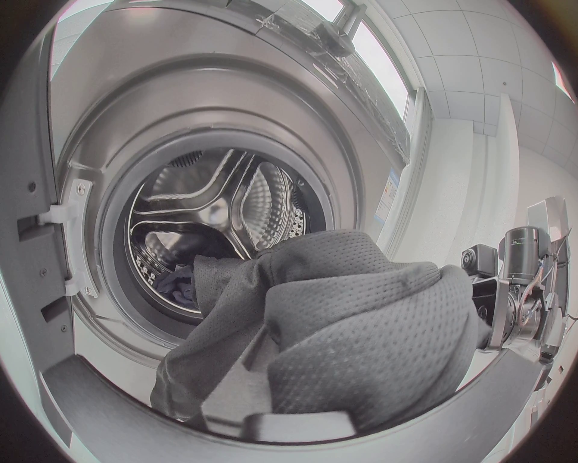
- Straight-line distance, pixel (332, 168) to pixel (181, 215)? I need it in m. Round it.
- 0.39 meters
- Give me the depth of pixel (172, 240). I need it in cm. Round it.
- 38 centimeters
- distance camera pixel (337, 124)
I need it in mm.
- 175 millimeters
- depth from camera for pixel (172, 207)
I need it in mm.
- 348 millimeters
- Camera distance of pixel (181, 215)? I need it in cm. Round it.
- 37 centimeters
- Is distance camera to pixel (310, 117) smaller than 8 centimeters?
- no
